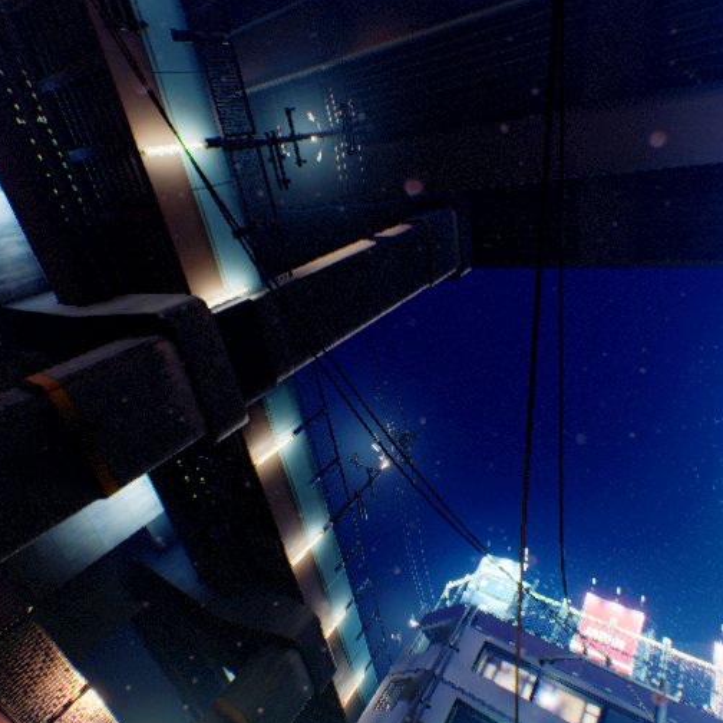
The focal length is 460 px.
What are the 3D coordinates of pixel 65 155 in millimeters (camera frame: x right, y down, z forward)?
(-8319, -5744, 13678)

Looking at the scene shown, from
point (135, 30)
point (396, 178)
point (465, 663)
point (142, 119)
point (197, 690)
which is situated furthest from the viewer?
point (197, 690)

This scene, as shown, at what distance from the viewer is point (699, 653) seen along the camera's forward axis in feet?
200

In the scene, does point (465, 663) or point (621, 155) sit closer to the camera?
point (621, 155)

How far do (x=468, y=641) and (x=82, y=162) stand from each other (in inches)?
971

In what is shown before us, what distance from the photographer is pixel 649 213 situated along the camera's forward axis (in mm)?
20045

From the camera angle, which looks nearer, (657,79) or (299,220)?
(657,79)

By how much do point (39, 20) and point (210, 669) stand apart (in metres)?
44.5

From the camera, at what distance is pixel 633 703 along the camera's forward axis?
17611mm

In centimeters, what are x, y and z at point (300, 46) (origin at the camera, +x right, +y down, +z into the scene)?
(-310, -1628, 2503)

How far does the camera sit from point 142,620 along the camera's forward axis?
123ft

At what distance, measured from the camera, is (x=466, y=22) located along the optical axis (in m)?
20.8

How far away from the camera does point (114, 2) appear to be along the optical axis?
8825mm

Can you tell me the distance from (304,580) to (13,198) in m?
16.9

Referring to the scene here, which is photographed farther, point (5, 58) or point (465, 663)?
point (465, 663)

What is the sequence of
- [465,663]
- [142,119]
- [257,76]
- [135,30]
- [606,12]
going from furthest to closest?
[257,76], [465,663], [606,12], [142,119], [135,30]

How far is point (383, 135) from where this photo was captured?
25894 millimetres

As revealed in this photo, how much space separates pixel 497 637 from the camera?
2121 centimetres

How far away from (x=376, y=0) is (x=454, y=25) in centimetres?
380

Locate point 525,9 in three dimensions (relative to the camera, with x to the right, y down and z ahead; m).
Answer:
(6.92, -14.62, 19.75)

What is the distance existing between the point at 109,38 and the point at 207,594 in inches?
805

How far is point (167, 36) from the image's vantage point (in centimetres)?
1244

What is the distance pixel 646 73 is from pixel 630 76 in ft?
1.78
